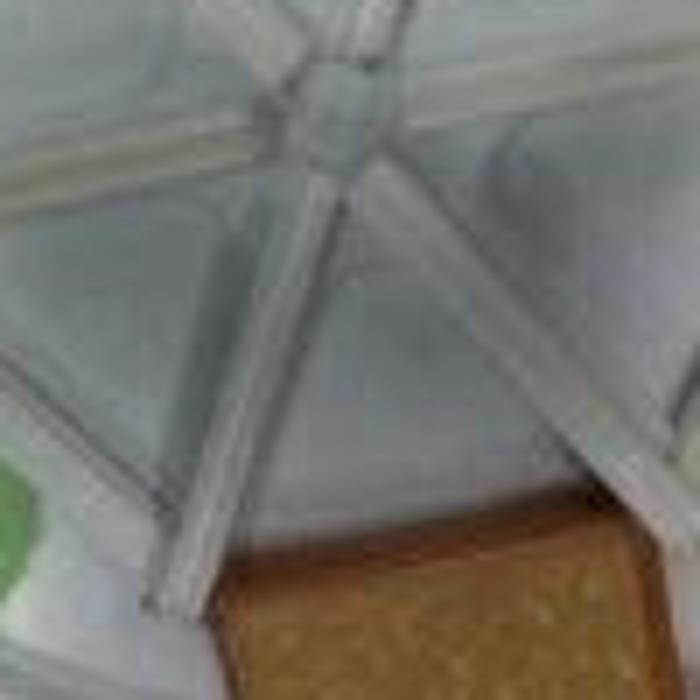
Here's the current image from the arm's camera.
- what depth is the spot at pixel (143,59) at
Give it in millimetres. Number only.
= 168
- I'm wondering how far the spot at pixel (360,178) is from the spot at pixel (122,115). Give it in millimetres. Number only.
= 40
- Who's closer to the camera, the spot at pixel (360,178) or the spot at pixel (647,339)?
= spot at pixel (360,178)
